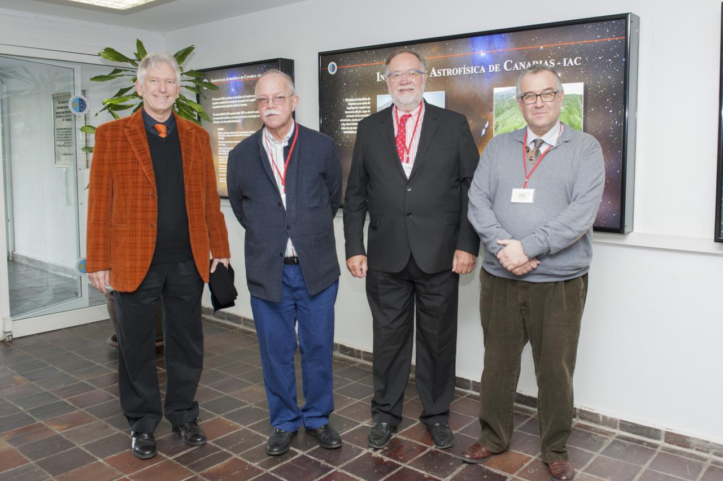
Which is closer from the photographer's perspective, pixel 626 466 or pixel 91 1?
pixel 626 466

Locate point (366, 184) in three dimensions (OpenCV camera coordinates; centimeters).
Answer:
(2, -29, 320)

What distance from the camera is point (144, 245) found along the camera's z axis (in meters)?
2.93

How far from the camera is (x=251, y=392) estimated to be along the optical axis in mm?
3904

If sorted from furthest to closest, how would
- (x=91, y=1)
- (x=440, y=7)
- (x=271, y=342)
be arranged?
(x=91, y=1) > (x=440, y=7) > (x=271, y=342)

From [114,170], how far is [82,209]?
10.1 ft

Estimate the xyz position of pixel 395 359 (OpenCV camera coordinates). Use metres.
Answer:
(0.17, 0.61, 3.20)

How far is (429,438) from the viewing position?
3.20 m

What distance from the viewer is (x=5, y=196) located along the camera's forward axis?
16.8 ft

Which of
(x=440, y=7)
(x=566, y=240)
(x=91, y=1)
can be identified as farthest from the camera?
(x=91, y=1)

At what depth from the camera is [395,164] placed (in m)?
3.04

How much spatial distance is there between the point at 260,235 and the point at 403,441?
127cm

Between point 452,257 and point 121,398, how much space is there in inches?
70.6

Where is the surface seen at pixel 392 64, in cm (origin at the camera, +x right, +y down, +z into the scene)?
(15, -85, 302)

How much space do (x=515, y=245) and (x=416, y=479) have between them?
113cm

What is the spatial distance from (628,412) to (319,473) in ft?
5.50

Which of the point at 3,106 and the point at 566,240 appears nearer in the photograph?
the point at 566,240

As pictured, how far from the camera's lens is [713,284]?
2994 mm

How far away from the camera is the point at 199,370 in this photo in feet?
10.7

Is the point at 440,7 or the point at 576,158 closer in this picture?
the point at 576,158

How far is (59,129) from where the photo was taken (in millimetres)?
5430

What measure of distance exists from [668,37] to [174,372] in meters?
2.94

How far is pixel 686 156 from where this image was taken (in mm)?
2998
